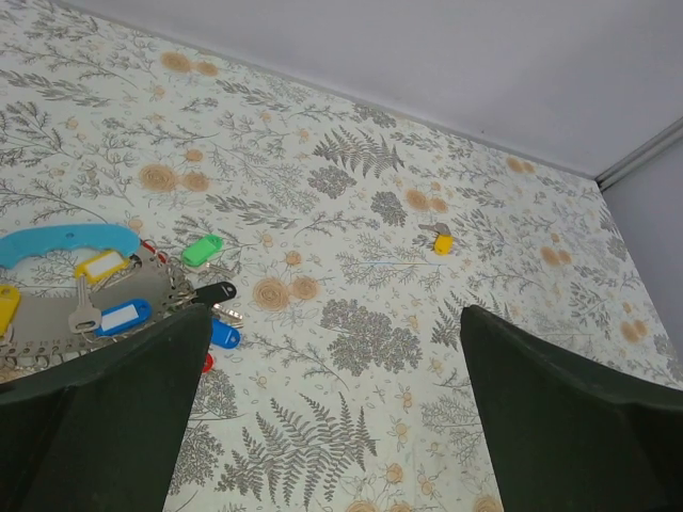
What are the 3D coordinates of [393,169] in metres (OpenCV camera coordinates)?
(0.075, -0.141, 0.634)

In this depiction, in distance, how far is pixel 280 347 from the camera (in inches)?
16.63

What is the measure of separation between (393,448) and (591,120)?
72.9 cm

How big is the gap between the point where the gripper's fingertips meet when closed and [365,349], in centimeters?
32.4

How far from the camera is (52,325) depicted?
1.136 ft

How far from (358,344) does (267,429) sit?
0.135m

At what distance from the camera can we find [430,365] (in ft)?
1.602

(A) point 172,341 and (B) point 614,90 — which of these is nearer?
(A) point 172,341

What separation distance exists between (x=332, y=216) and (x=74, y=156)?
29.3 centimetres

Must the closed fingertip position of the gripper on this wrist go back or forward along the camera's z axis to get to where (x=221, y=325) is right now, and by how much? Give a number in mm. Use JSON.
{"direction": "forward", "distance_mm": 250}

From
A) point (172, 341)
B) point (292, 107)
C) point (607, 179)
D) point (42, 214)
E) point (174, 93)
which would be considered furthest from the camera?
point (607, 179)

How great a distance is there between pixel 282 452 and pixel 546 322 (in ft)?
1.429

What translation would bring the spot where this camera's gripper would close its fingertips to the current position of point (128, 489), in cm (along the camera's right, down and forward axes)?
(-4.5, 3.3, -5.6)

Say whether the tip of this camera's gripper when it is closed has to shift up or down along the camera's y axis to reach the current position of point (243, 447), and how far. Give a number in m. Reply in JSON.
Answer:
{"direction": "down", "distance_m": 0.146}

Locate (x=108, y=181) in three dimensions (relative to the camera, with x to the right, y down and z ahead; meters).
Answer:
(-0.247, -0.084, 0.431)

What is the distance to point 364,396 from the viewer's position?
43.5 centimetres

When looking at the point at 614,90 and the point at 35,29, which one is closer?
the point at 35,29

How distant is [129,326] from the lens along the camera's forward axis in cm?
36.3

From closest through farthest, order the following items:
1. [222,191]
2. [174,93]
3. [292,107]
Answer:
[222,191] < [174,93] < [292,107]

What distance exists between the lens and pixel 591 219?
0.817 m

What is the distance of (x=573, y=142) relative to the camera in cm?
83.9

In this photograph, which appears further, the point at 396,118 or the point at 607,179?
the point at 607,179

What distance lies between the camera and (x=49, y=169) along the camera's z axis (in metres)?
0.412

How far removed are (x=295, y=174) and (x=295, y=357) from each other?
0.245 metres

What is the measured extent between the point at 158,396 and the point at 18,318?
1.048 ft

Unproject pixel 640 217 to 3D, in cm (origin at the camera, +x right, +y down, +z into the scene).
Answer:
(62.2, -9.3, 85.9)

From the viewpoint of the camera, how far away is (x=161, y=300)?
15.13 inches
